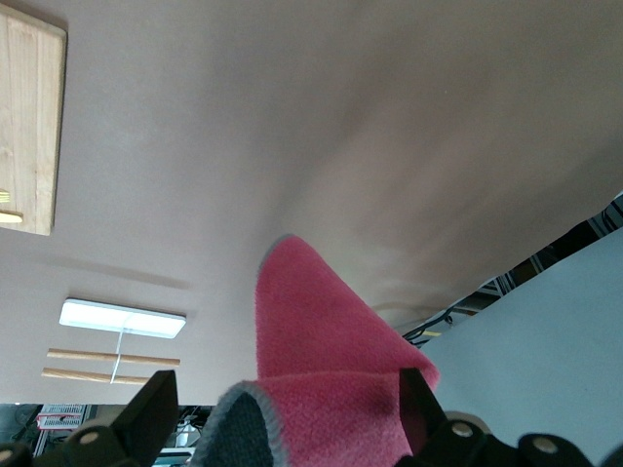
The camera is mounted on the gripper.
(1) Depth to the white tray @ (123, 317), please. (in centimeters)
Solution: 80.3 cm
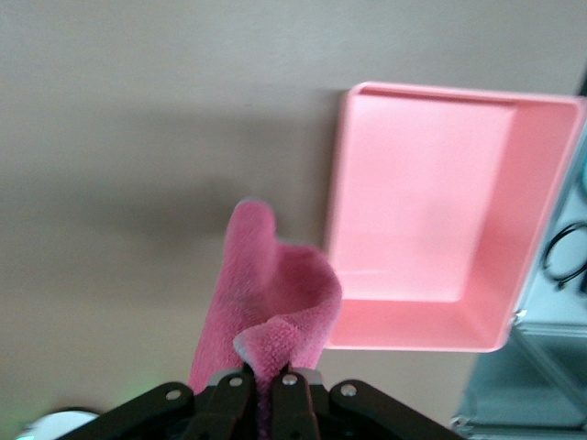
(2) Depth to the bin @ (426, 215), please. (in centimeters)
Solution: 49.6 cm
